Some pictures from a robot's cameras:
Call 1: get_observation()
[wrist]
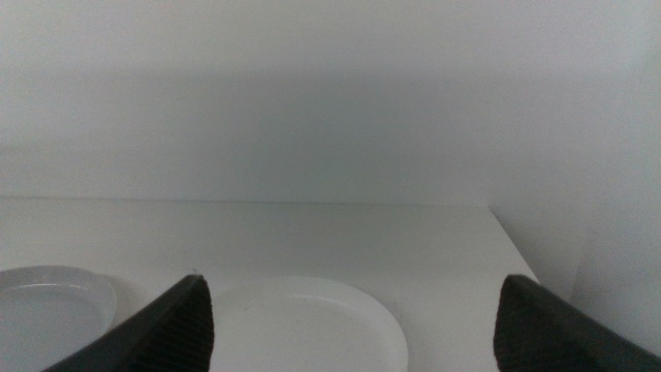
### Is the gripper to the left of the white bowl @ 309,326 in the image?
no

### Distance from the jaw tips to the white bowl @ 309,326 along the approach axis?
9.9 in

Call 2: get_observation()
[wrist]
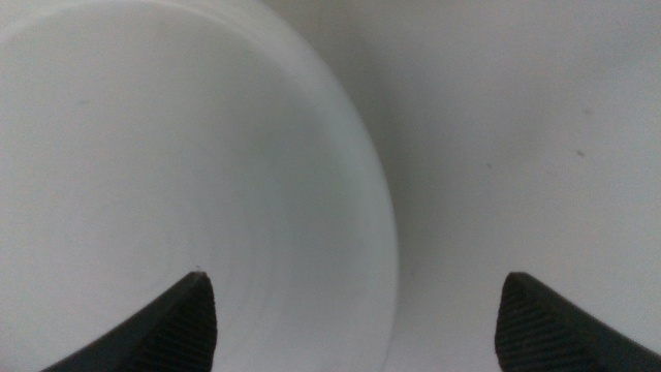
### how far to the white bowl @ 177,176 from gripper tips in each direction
2.4 in left; 0.7 in up; 2.2 in forward

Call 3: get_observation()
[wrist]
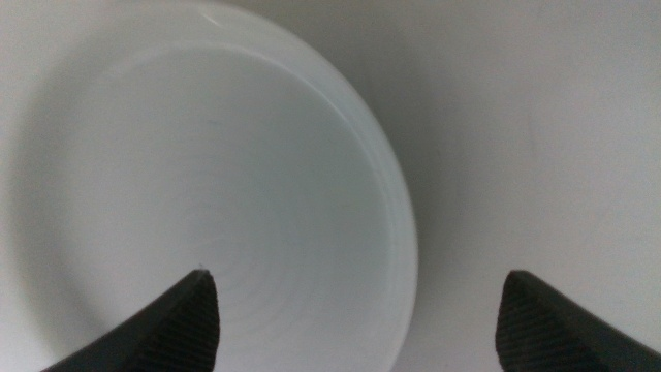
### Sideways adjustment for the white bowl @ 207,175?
2.3 in left

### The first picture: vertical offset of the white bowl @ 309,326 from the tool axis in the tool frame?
7.4 in down

